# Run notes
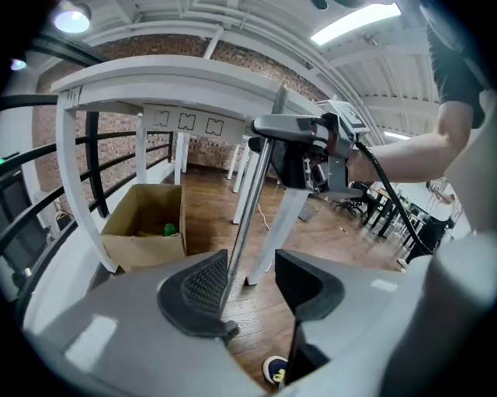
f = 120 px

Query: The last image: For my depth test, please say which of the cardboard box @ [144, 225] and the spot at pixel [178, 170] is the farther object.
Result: the spot at pixel [178, 170]
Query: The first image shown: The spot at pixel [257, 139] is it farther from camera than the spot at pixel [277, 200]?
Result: nope
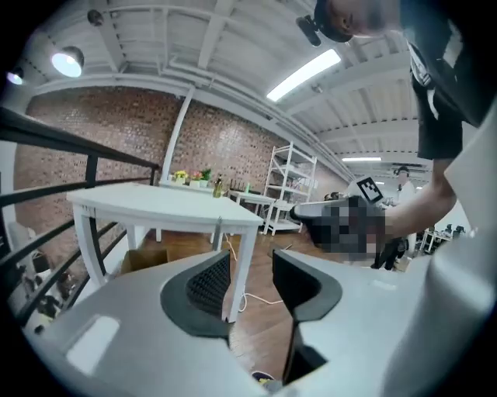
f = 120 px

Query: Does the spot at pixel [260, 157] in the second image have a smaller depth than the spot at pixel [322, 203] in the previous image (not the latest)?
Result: nope
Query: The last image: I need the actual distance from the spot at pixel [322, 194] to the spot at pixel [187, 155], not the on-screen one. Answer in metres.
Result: 4.72 metres
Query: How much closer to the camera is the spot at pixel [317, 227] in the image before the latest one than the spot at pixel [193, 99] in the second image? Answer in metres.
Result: 0.40 metres
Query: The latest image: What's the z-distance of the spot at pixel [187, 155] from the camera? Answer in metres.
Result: 1.87 metres
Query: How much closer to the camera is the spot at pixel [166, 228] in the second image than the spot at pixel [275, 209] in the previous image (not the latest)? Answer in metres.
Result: 1.06 metres
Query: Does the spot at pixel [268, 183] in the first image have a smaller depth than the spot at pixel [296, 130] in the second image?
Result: yep
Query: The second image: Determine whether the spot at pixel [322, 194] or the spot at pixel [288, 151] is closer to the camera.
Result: the spot at pixel [288, 151]
